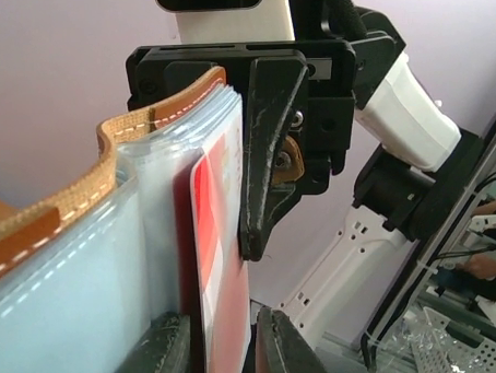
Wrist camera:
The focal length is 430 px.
1. Keeping the red card located at [222, 251] where it is, which way must the card holder located at [38, 284] be moved to reach it, right or left?
Options: right | left
right
2. The card holder located at [38, 284] is the goal; which way does the red card located at [222, 251] move relative to the camera: farther or closer?
Options: closer | farther
closer
3. To avoid the red card located at [222, 251], does the gripper need to move down or up in the image?
Options: up | down
down
